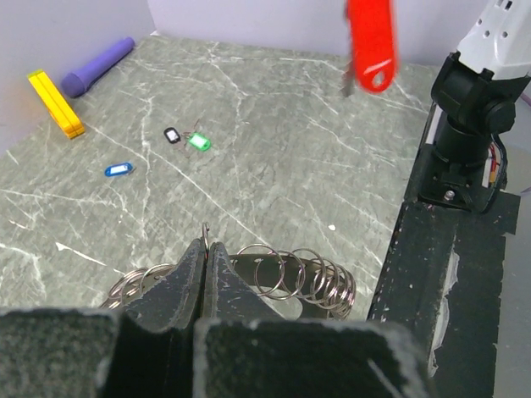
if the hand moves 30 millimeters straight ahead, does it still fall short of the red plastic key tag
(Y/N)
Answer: Y
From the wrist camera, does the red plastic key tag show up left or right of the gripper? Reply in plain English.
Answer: Relative to my fingers, the red plastic key tag is on my right.
